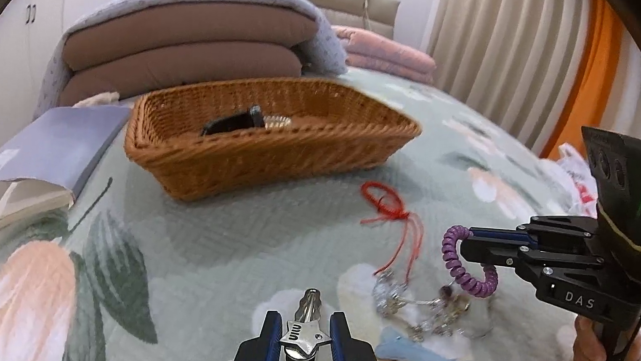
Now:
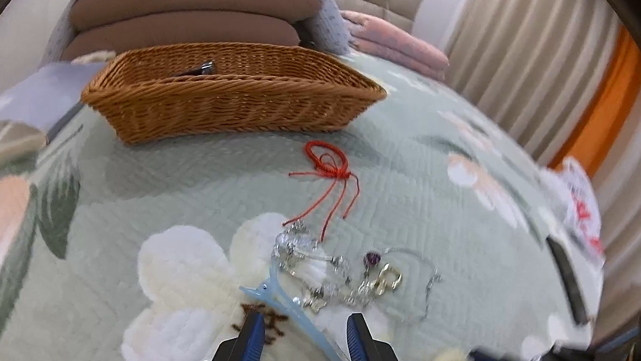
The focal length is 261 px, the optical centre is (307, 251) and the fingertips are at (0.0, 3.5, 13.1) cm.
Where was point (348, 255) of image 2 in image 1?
[429, 292]
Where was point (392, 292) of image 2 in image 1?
[465, 316]
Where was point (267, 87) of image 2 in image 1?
[324, 138]
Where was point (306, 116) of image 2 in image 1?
[354, 157]
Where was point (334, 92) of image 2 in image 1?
[380, 134]
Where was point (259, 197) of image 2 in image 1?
[345, 249]
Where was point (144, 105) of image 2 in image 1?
[207, 162]
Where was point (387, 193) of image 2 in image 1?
[439, 225]
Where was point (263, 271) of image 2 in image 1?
[374, 321]
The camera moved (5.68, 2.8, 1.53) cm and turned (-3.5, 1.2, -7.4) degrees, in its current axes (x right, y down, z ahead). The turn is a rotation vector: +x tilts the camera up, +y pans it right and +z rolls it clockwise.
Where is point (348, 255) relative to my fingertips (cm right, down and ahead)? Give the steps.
In image 1: (429, 292)
Lens distortion: too large to triangulate
Depth ~ 16.5 cm
Right of the camera = (x - centre x) * depth / focal length = (348 - 307) * 16.5 / 261 = 2.6 cm
Down from the camera = (y - centre y) * depth / focal length = (255 - 251) * 16.5 / 261 = 0.3 cm
Offset = (right, down, depth) - fingertips = (2.6, 0.3, 16.5) - (0.0, 3.5, 13.1) = (2.6, -3.2, 3.4) cm
Would closing now pinch that exact spot? no
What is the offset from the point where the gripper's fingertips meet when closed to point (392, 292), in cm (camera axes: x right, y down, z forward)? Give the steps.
In image 1: (465, 316)
Lens distortion: too large to triangulate
Depth ~ 15.7 cm
Right of the camera ~ 5.4 cm
Down from the camera ~ 2.5 cm
Offset = (right, down, depth) - fingertips = (5.4, 2.5, 15.7) - (0.0, 3.5, 13.1) = (5.4, -1.0, 2.6) cm
Would closing now pinch that exact spot? no
